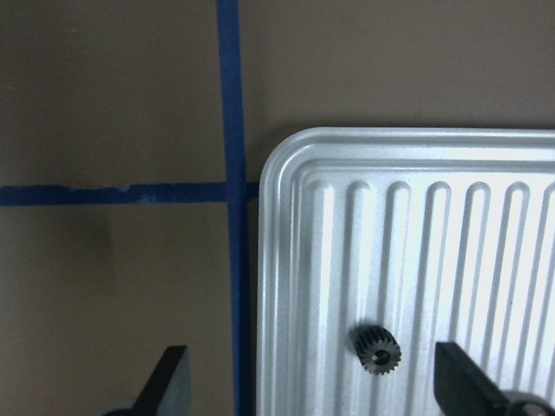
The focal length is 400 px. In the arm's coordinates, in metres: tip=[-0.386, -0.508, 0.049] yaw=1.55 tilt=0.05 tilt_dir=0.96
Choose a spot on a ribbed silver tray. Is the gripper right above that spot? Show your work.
Ribbed silver tray: pixel (414, 231)
Where the gripper would land: (298, 304)
Error right in the picture ≈ 0.060 m
Error up in the picture ≈ 0.037 m
Picture right, in the arm's axes = (cos(yaw), sin(yaw)) = (cos(1.55), sin(1.55)) = (0.021, 1.000)
Picture up, in the arm's axes = (-sin(yaw), cos(yaw)) = (-1.000, 0.021)
Move = error right · picture right + error up · picture up = 0.060 · (0.021, 1.000) + 0.037 · (-1.000, 0.021) = (-0.036, 0.061) m
Goal = tip + move = (-0.386, -0.508) + (-0.036, 0.061) = (-0.422, -0.447) m
Distance to move = √((-0.036)² + 0.061²) = 0.071 m
Lined up (within 0.02 m)? 0.071 ≥ 0.02, so no
